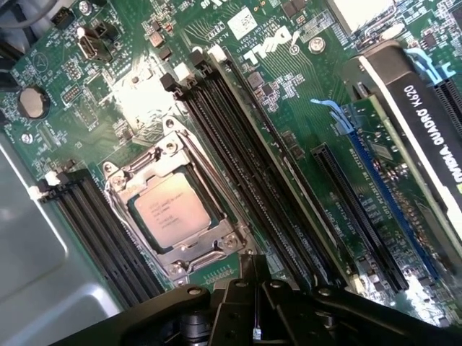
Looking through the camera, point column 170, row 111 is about 175 millimeters away.
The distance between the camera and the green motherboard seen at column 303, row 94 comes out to 154 millimeters.
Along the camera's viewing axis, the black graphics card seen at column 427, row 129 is 81 millimeters out.
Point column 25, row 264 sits 183 millimeters from the camera.
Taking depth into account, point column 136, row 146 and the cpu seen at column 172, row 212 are 50 millimeters apart.
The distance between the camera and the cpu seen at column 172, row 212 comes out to 180 millimeters.
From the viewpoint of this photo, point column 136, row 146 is 186 millimeters away.
